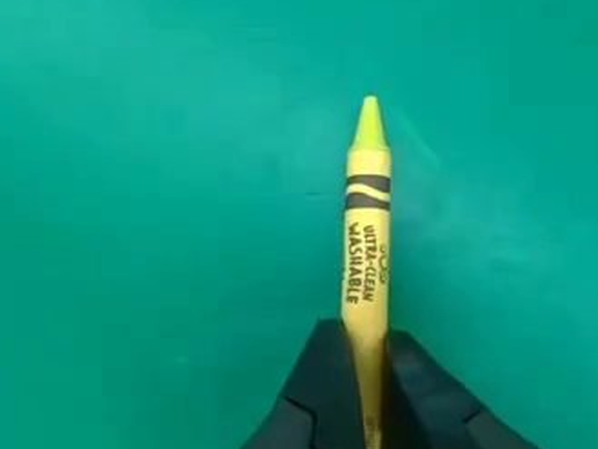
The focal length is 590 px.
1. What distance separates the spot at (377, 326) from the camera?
Roughly 3.9 inches
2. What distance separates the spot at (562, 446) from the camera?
Roughly 4.7 inches
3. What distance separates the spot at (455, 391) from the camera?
Roughly 3.0 inches
